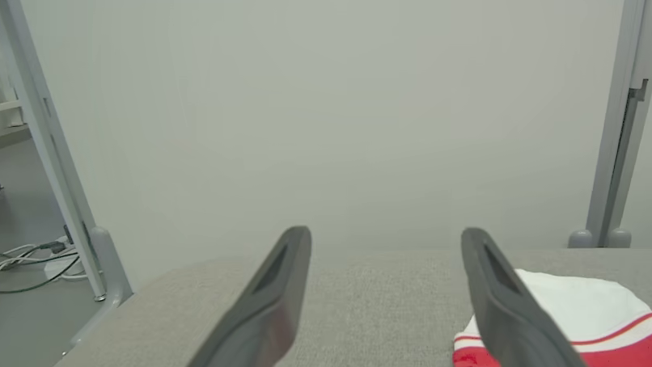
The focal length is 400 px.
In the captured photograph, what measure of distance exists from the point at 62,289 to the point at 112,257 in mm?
338

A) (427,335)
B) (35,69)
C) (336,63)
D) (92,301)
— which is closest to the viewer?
(427,335)

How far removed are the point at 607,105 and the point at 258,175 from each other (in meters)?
0.618

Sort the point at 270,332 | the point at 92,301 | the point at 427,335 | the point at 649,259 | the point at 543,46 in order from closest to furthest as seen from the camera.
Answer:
the point at 270,332 → the point at 427,335 → the point at 649,259 → the point at 543,46 → the point at 92,301

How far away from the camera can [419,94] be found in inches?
25.43

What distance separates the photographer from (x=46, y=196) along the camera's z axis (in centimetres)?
188.1

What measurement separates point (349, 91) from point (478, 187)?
0.918 ft

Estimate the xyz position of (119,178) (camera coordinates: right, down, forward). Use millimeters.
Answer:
(-404, -9, 865)

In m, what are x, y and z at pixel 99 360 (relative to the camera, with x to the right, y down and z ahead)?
(-0.187, 0.148, 0.352)

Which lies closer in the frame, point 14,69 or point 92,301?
point 14,69

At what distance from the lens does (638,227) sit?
2.063ft

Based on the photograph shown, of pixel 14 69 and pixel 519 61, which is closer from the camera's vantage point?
pixel 519 61

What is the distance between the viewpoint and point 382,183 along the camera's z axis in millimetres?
720

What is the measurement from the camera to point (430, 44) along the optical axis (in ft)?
2.014

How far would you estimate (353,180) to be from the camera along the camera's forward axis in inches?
28.91

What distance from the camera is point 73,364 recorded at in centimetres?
35.7

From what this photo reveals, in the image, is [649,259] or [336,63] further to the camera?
[336,63]

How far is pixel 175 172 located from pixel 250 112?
0.208 metres

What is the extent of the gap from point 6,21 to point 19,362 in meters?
0.703

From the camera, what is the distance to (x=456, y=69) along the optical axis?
0.616m

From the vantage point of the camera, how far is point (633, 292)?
0.982 ft

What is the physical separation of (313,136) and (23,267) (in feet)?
3.663

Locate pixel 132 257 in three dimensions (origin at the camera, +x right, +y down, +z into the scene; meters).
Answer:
(-0.419, 0.164, 0.940)
